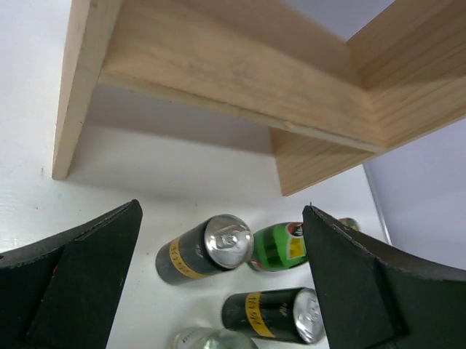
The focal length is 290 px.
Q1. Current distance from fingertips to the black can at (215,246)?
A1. 13.0 centimeters.

